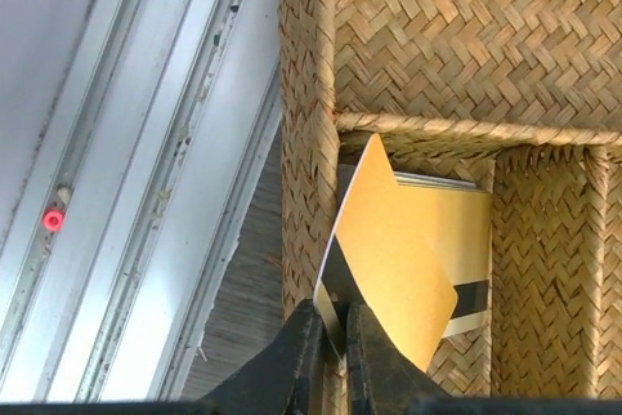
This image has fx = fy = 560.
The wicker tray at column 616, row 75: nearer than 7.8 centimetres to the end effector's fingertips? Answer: Nope
